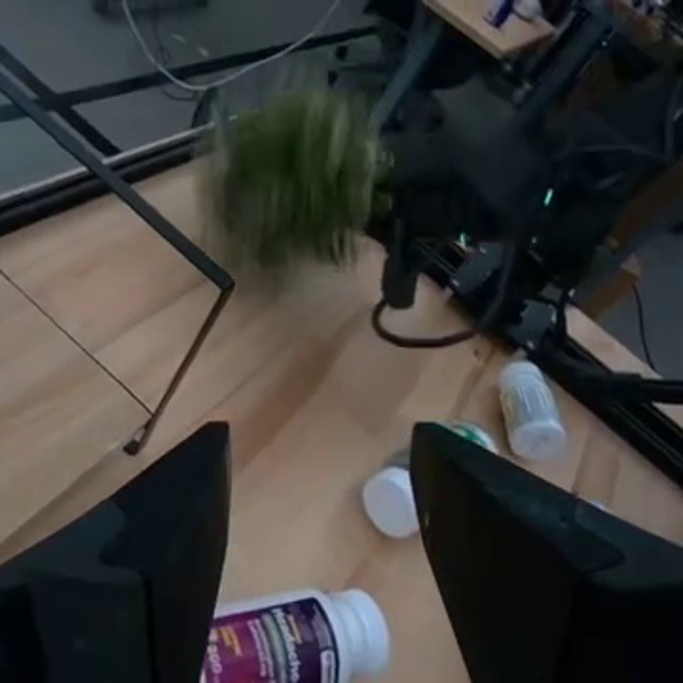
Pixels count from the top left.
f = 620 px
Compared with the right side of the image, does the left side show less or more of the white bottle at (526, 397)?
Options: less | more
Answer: less
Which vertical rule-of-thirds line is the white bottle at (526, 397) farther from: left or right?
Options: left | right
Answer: left
